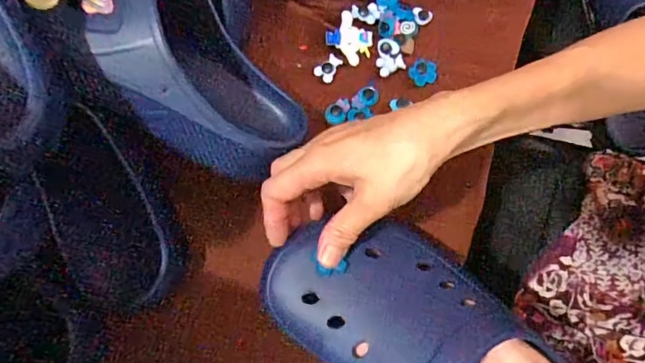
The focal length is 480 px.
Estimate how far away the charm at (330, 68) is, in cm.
44.5
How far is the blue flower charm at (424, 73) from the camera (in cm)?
43.8
